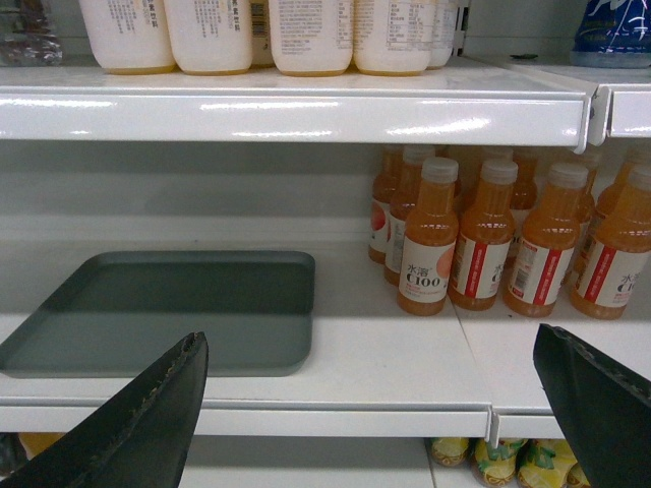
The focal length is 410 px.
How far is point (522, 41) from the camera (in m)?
0.570
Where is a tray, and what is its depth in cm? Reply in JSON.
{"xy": [262, 317], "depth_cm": 51.2}
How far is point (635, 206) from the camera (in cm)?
46.0
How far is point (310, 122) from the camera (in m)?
0.275
